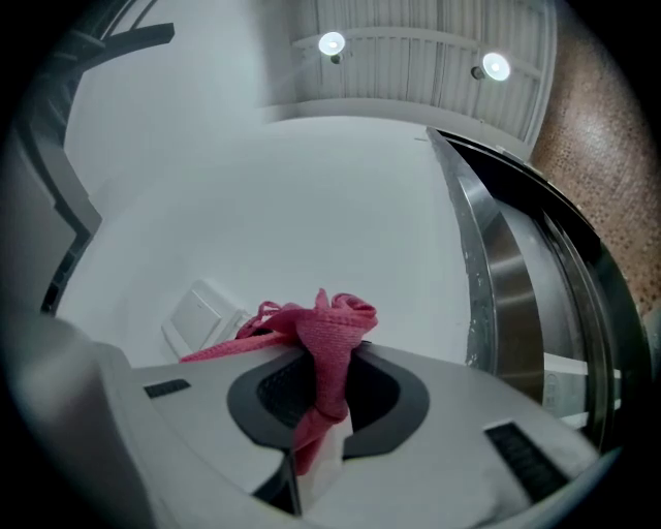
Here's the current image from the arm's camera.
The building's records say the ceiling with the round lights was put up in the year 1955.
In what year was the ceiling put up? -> The ceiling was put up in 1955.
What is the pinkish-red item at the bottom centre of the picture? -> A piece of cloth
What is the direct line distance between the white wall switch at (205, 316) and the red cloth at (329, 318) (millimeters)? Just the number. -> 144
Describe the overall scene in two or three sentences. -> This is a wide, fisheye view of an indoor space with a white wall and a pale ribbed ceiling that has two bright lights. A white and black gripper at the bottom has a pinkish-red cloth at its centre, with a white wall fitting just behind it. On the right there is a metal-edged opening and a brown speckled surface, and dark frame-like shapes are at the upper left.
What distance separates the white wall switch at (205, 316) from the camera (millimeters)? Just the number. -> 132
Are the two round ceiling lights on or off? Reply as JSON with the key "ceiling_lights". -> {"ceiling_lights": "on"}
